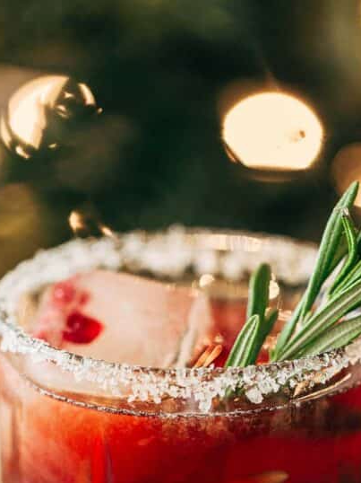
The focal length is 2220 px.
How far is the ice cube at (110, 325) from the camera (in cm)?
48.2
